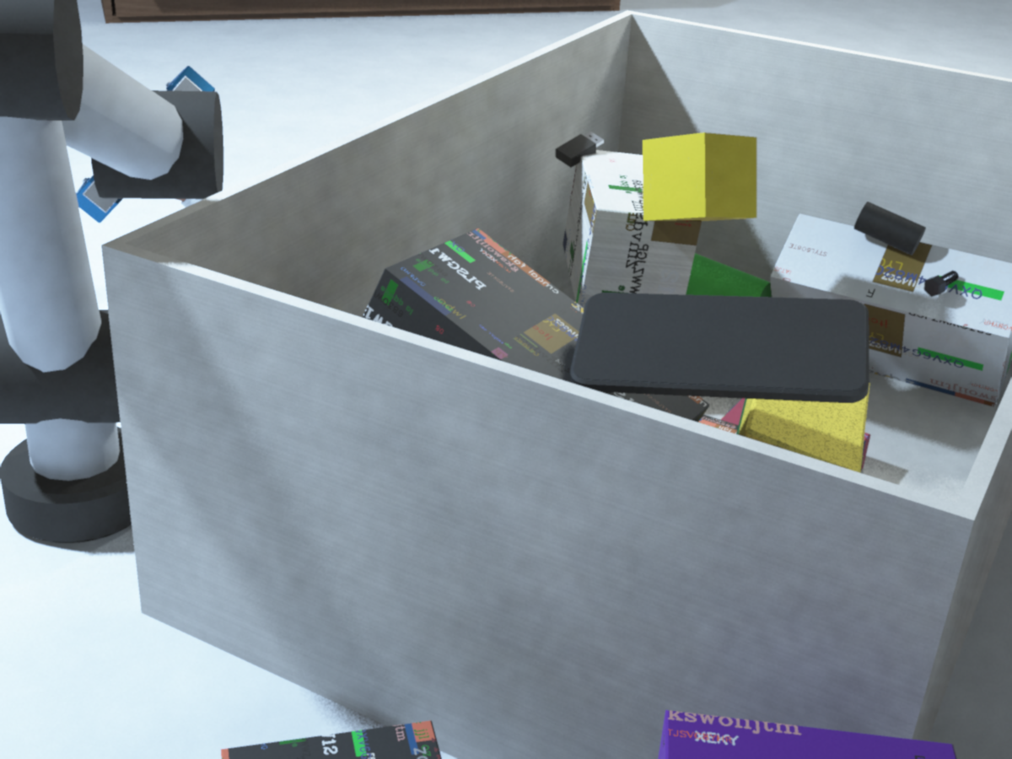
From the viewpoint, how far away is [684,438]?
483mm

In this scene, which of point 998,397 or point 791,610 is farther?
point 998,397

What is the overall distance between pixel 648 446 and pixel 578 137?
19.29 inches

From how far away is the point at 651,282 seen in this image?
2.830 ft

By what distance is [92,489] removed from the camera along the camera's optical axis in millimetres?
745

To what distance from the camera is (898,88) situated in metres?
0.97

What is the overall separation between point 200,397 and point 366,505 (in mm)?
98

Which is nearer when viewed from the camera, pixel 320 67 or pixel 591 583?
pixel 591 583

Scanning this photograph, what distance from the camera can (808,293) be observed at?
0.94 m

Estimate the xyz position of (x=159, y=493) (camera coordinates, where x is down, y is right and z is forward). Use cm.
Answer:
(5.8, -17.7, 65.4)

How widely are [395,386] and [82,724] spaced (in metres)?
0.25

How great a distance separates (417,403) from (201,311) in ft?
0.39

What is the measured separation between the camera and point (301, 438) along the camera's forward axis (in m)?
0.59

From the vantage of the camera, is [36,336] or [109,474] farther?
[109,474]

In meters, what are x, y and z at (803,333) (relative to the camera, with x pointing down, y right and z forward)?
(-0.023, 0.150, 0.648)

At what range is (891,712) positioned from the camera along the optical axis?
48.8cm

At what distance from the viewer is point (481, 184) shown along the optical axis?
0.90m
